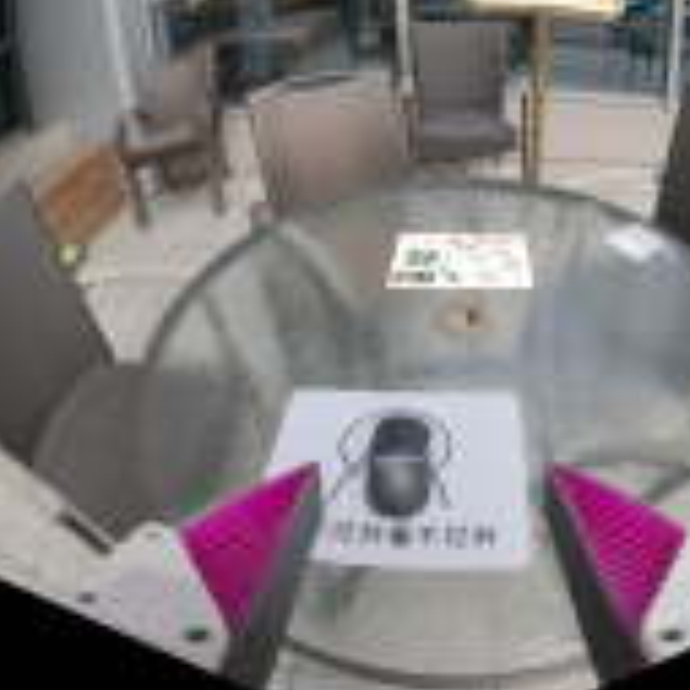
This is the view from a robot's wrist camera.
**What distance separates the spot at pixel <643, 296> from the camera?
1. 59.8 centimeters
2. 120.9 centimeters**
1. 59.8 centimeters

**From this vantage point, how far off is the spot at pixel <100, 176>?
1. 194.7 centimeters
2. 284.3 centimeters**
2. 284.3 centimeters

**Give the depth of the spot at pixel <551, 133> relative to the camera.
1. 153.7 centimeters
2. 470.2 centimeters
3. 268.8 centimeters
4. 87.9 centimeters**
3. 268.8 centimeters

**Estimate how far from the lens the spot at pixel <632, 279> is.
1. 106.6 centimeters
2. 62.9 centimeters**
2. 62.9 centimeters

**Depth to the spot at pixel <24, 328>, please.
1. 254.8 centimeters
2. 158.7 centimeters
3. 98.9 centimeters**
3. 98.9 centimeters

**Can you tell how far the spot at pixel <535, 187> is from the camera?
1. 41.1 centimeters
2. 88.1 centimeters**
2. 88.1 centimeters

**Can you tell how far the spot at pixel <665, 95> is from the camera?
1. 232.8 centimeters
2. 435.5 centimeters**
1. 232.8 centimeters

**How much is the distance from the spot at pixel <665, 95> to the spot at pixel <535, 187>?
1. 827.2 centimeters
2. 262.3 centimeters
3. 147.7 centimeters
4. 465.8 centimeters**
2. 262.3 centimeters

